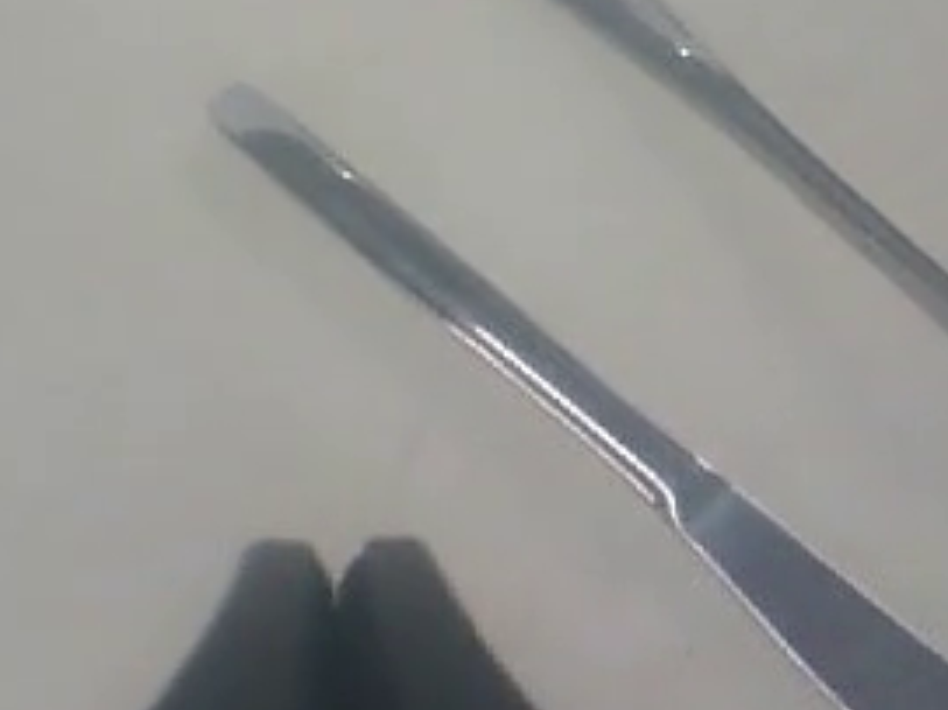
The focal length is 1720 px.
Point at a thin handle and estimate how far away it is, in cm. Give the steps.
Position in the image: (302, 162)
Endpoints: (222, 96), (689, 492)
Apparent size = sqrt((689 - 222)^2 + (492 - 96)^2) = 612 px
Physical size ≈ 11.1 cm
Distance from the camera = focal length * physical size / apparent size = 1720 * 11.1 / 612 = 31.2 cm
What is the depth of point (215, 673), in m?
0.093
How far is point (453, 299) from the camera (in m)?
0.299
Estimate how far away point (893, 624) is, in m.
0.267
